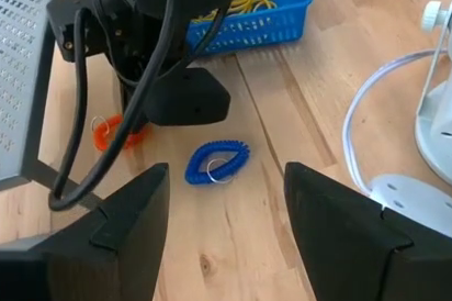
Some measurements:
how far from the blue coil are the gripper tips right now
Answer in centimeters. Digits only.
21.0
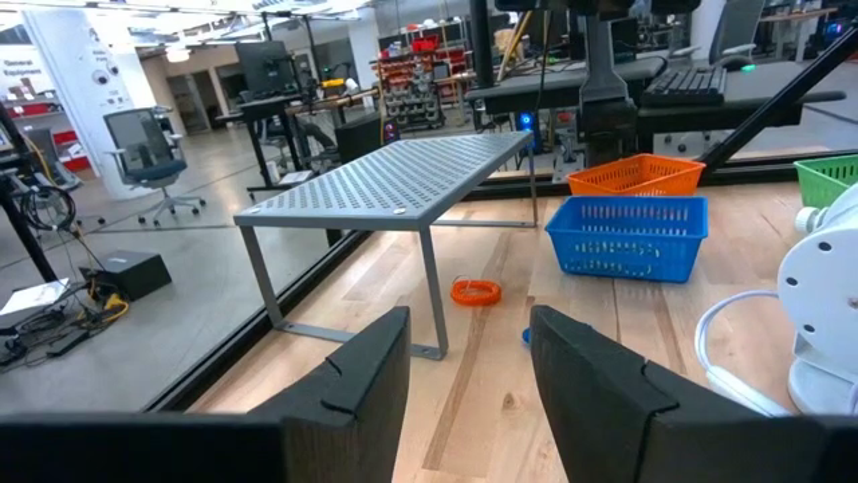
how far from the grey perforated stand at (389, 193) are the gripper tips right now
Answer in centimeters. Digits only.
31.2
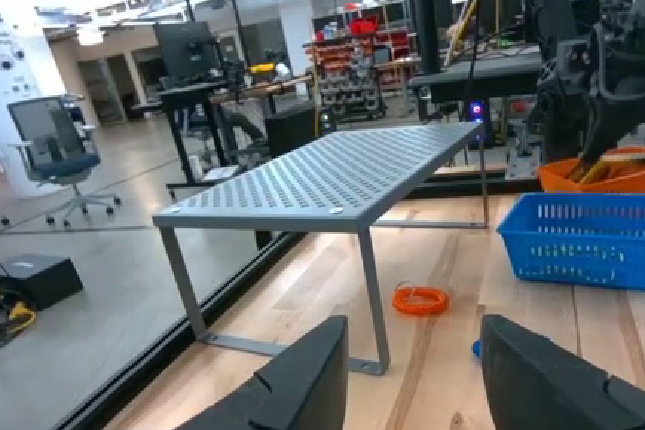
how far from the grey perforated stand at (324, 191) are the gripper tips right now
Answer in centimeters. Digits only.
31.2
